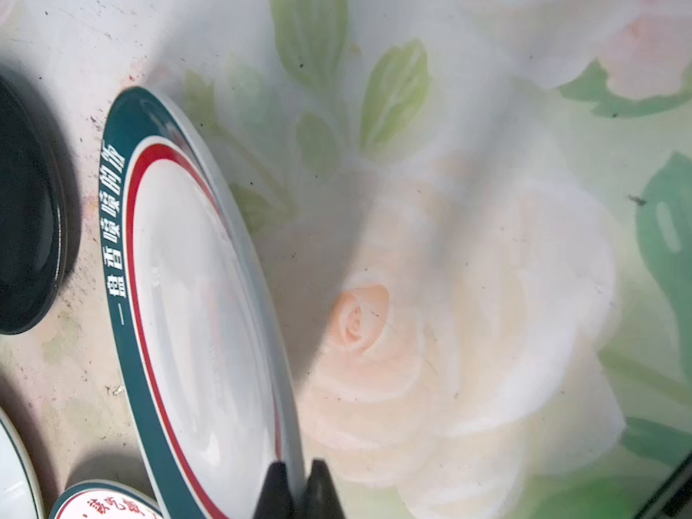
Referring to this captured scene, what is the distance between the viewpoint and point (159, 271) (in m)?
0.18

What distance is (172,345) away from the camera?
7.57 inches

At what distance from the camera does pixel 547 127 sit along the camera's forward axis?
0.444ft

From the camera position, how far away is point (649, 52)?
0.410 ft

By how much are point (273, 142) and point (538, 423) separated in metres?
0.14

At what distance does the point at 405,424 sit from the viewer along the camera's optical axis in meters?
0.17

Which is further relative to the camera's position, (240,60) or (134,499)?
(134,499)

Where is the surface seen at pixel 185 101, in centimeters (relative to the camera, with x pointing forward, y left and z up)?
(17.5, 7.5, 6.9)

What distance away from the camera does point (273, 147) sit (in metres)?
0.17

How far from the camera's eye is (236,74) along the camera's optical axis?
16.5 centimetres

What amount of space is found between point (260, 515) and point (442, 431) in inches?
4.11

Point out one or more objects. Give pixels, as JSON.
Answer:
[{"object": "teal-and-red-rimmed plate", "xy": [203, 313]}]

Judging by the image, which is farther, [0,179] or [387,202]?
[0,179]

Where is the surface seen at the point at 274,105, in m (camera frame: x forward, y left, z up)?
(0.162, 0.030, 0.060)

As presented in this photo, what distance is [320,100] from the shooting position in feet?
0.51

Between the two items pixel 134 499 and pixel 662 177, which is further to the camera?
pixel 134 499

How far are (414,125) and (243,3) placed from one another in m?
0.09

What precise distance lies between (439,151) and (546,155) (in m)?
0.03
